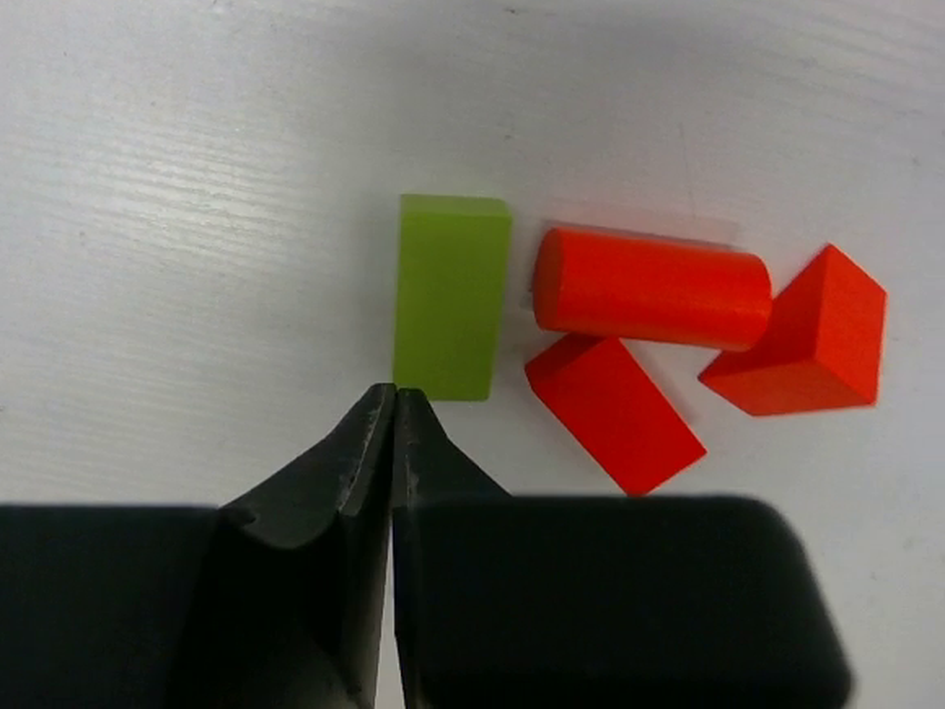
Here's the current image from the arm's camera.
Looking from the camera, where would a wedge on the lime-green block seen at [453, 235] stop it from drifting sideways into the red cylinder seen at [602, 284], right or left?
right

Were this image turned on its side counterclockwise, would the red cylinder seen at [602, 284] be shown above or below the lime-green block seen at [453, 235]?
above

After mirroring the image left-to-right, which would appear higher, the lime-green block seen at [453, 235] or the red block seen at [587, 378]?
the lime-green block

